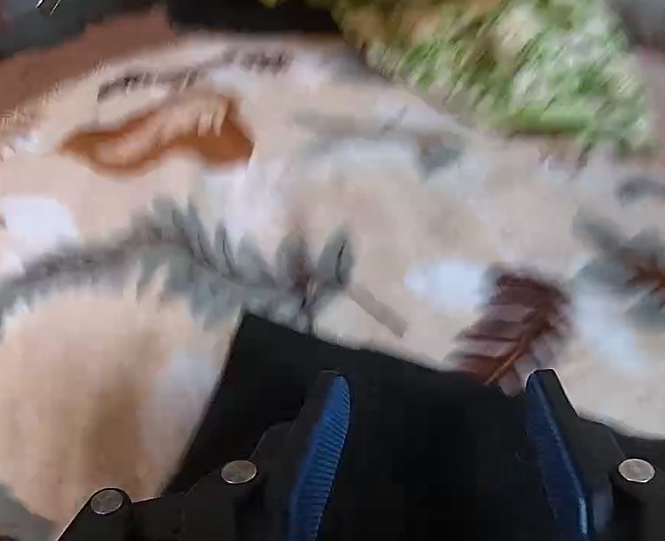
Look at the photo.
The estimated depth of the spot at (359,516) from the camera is 5.3 inches.
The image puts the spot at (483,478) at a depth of 5.6 inches.
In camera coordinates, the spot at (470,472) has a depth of 5.7 inches.
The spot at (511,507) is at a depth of 5.2 inches.
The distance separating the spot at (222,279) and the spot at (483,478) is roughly 5.3 inches.
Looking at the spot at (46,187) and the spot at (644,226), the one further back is the spot at (644,226).
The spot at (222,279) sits 8.2 inches from the camera.
